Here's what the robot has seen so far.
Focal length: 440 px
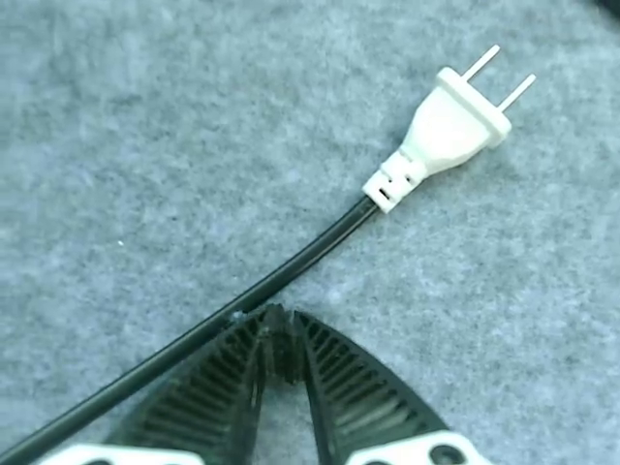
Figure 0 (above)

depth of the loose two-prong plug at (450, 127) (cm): 11.2
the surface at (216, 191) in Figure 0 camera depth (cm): 11.9
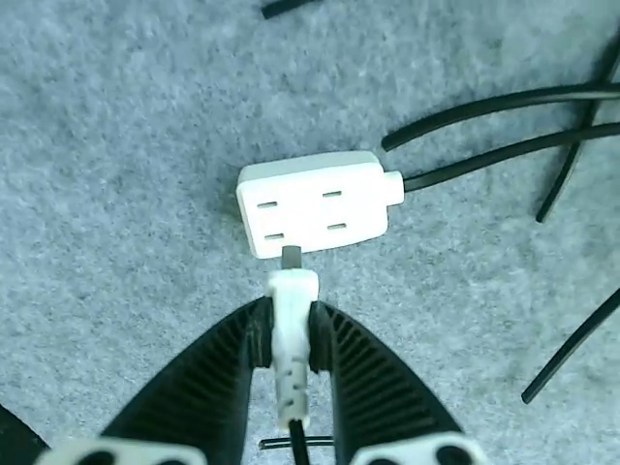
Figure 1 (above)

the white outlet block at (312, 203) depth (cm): 14.7
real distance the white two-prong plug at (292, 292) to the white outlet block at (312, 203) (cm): 3.5
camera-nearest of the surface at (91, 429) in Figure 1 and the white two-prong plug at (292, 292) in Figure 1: white two-prong plug at (292, 292) in Figure 1
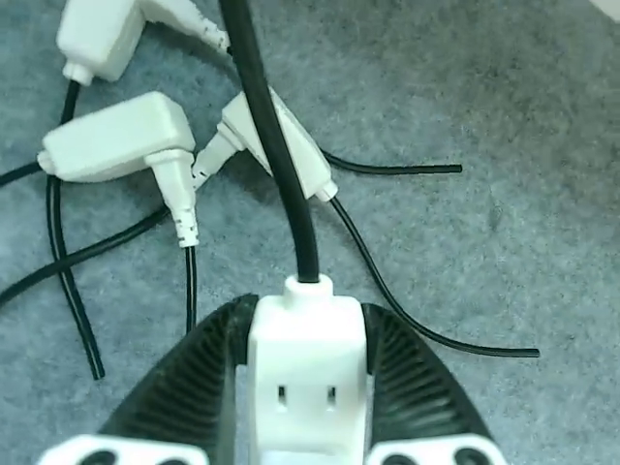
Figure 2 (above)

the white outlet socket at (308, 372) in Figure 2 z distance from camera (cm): 11.1
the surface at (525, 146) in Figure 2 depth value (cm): 22.3
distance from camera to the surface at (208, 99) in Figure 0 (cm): 12.0
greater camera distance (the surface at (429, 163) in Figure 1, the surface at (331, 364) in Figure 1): surface at (429, 163) in Figure 1
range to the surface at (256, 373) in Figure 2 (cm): 11.2
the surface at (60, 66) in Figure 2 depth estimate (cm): 19.5
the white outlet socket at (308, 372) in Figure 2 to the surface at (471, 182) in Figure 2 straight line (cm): 14.6
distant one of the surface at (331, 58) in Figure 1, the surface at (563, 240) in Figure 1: surface at (563, 240) in Figure 1
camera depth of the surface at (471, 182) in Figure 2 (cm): 21.8
